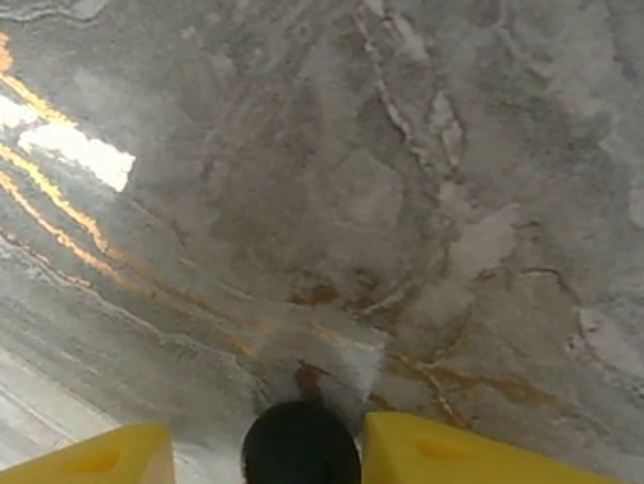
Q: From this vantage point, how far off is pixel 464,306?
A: Its depth is about 8.6 cm.
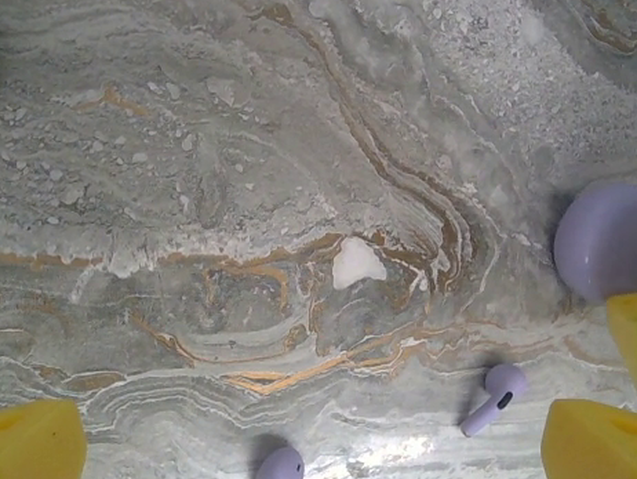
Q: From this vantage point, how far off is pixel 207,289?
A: Its depth is about 17.5 cm.
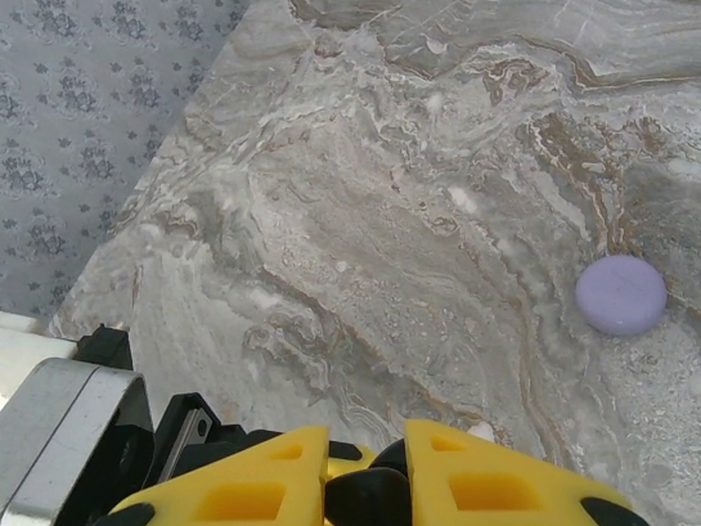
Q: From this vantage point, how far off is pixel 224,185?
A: Its depth is about 55.4 cm.
